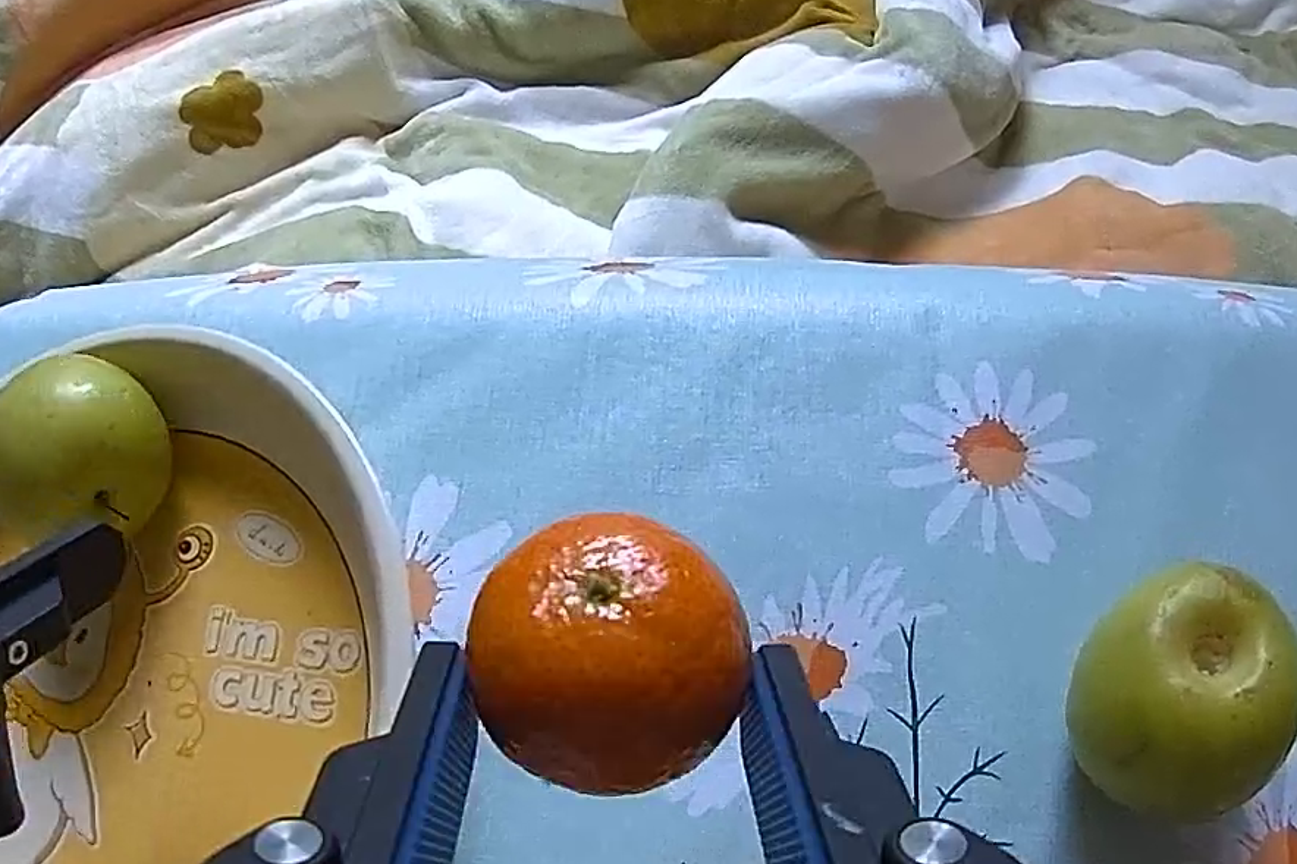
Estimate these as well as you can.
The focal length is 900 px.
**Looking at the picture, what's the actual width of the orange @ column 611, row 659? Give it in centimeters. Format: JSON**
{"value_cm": 3.6}

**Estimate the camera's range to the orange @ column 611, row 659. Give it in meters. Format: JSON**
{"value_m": 0.102}

